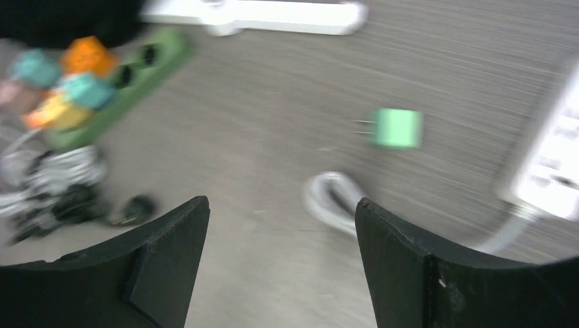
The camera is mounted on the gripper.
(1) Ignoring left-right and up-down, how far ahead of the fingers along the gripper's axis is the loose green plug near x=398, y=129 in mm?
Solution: Something like 146mm.
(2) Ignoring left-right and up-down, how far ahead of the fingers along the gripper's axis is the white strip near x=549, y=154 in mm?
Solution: Something like 96mm.
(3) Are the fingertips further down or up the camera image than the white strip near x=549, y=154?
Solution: The fingertips are further down in the camera image.
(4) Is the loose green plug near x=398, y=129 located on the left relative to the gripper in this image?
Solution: no
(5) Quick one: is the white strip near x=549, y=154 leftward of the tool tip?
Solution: no
